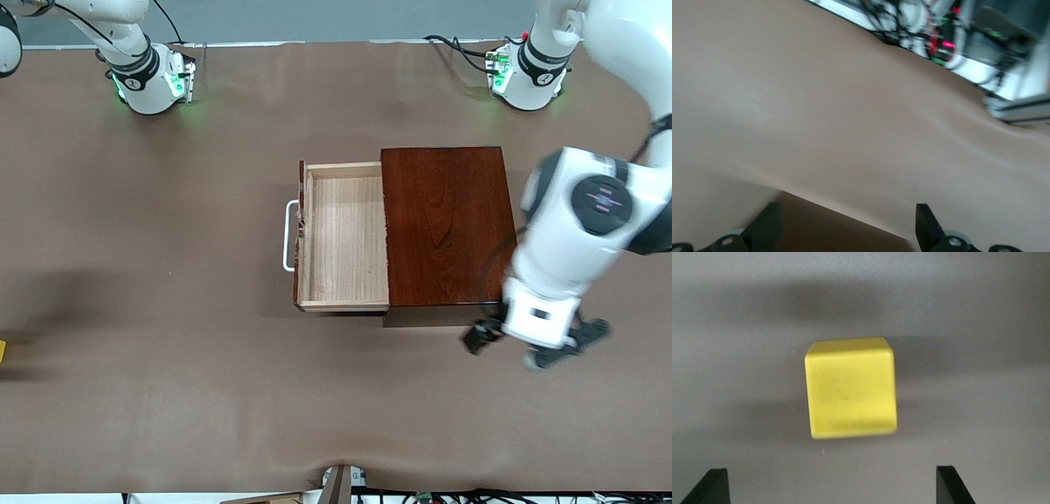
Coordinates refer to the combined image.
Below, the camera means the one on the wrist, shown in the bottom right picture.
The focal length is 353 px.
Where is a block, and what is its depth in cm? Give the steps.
Location: (850, 388)
Opposite edges: (807, 390), (895, 385)
Size in the image = sqrt((895 - 807)^2 + (390 - 385)^2) = 88 px
Actual size: about 5.0 cm
Depth = focal length * actual size / size in the image = 353 * 5.0 / 88 = 20.1 cm
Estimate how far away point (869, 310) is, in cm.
24.2
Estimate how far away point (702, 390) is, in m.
0.25
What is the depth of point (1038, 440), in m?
0.26
